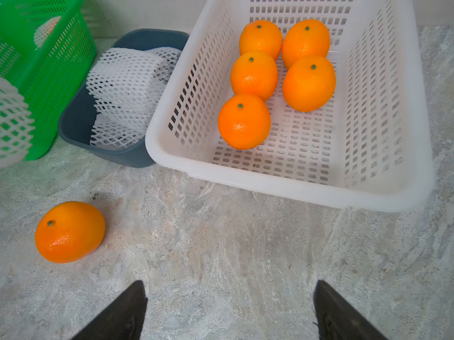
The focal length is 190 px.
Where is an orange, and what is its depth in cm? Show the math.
Location: (69, 233)
Edges: (55, 206), (83, 256)
Size in the image = sqrt((83 - 55)^2 + (256 - 206)^2) = 57 px
Physical size ≈ 7.2 cm
Distance = focal length * physical size / size in the image = 190 * 7.2 / 57 = 24.0 cm
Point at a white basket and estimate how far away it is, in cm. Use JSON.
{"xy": [355, 149], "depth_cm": 24.7}
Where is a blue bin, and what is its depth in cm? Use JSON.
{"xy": [77, 119], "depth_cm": 31.4}
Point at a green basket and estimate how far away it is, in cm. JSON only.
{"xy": [46, 71], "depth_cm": 33.9}
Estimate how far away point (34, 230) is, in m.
0.307
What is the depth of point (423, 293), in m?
0.212
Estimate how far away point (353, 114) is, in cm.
27.3
